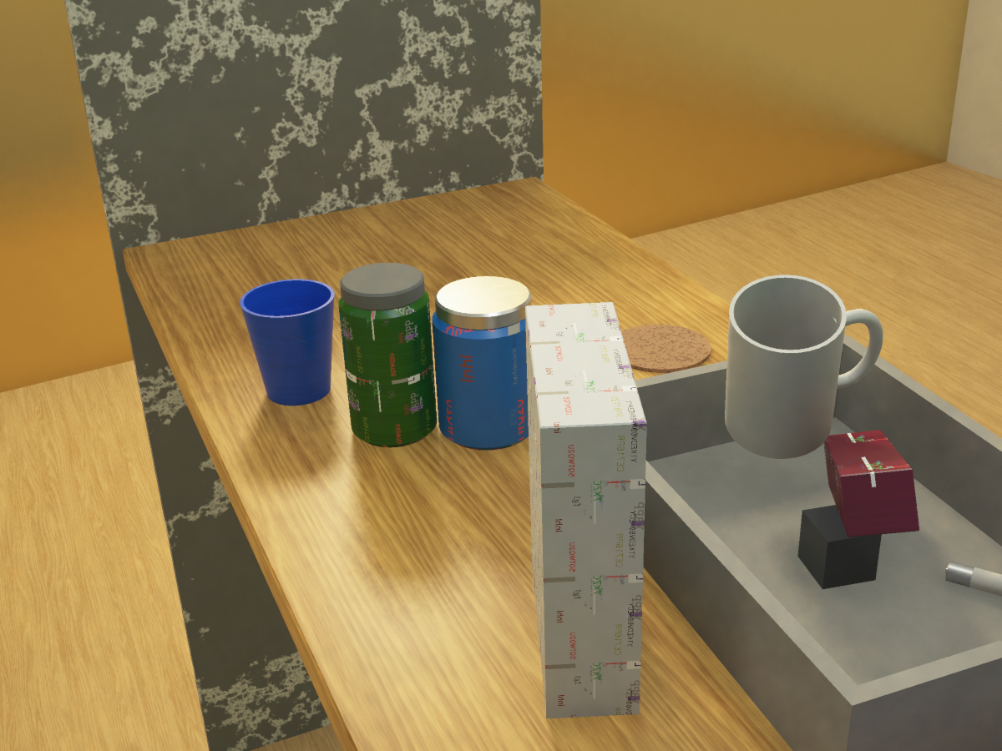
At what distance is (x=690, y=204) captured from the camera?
3.803 metres

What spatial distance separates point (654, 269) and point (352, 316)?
0.485m

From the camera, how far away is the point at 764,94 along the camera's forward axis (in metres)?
3.773

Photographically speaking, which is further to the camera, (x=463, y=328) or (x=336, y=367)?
(x=336, y=367)

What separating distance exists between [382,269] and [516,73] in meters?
0.661

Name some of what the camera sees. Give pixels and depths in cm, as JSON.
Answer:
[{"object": "mug", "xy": [789, 382], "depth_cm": 86.3}, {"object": "battery", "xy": [974, 577], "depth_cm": 84.8}]

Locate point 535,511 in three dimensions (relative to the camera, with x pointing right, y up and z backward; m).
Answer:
(0.022, -0.087, -0.783)

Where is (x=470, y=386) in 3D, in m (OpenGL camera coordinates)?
(-0.025, -0.009, -1.014)

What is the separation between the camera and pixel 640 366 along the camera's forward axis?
1166 millimetres

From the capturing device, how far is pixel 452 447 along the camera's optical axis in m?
1.053

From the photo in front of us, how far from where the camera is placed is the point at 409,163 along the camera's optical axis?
160.0 centimetres

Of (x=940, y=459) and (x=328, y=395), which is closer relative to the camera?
(x=940, y=459)

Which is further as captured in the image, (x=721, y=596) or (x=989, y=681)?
(x=721, y=596)

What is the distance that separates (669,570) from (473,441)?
0.807 feet

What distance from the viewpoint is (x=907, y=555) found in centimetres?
89.2

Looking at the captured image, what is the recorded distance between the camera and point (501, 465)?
1025mm

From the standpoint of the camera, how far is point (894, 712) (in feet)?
2.207

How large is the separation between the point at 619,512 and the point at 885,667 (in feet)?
0.760
